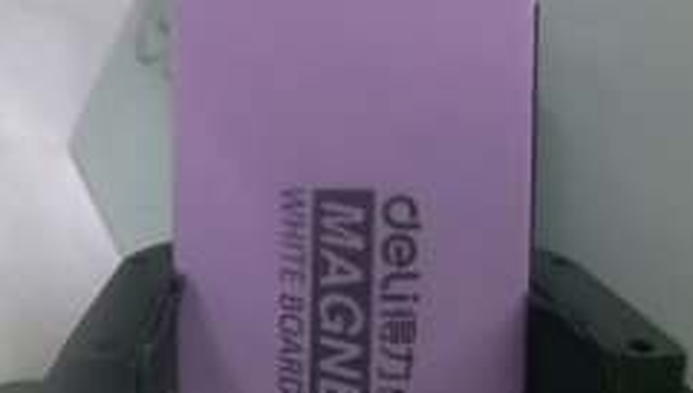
* **the point at 639,30-the point at 218,140 closer to camera:** point at 218,140
* **the point at 140,47-the point at 524,41 closer to camera:** point at 524,41
* **camera depth of the point at 365,247 (cm):** 7.8
* **the point at 480,137 depth value (cm):** 7.8
* **viewer distance to the point at 414,99 (cm):** 7.9
* **distance between the point at 140,47 and the point at 218,140 (cm):** 11.0
* **Distance (the point at 414,99, the point at 480,137) (cm):** 0.9
